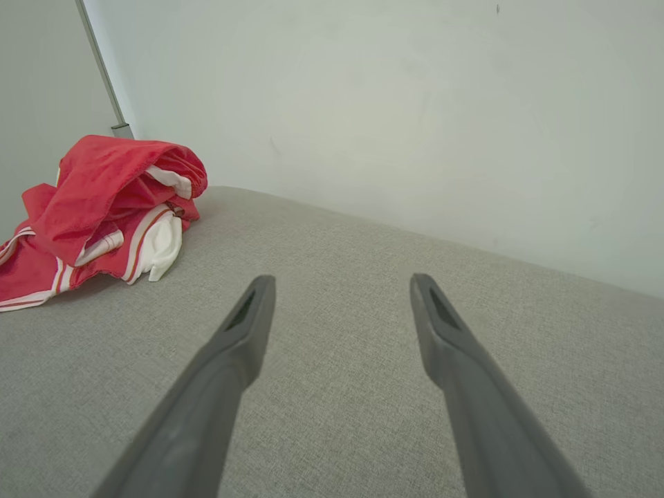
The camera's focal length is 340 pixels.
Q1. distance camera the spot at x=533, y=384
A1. 222 mm

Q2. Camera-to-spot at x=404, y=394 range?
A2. 223 mm

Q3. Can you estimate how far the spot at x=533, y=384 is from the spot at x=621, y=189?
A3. 318 mm

